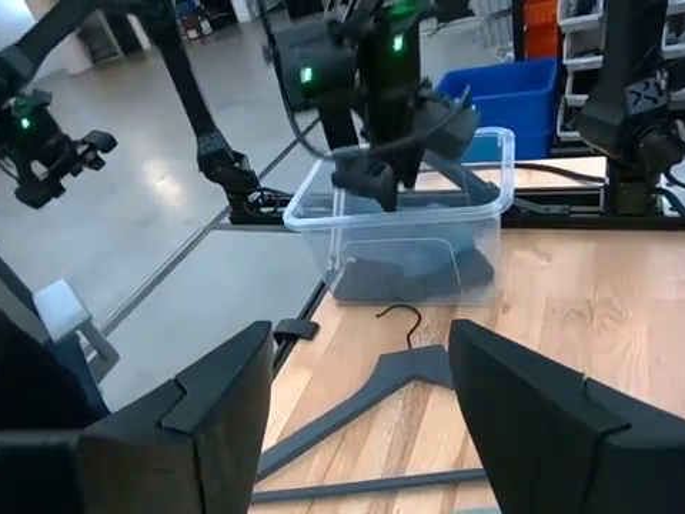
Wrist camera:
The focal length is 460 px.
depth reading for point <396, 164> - 18.0 inches
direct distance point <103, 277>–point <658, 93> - 110.8 inches
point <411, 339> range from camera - 21.7 inches
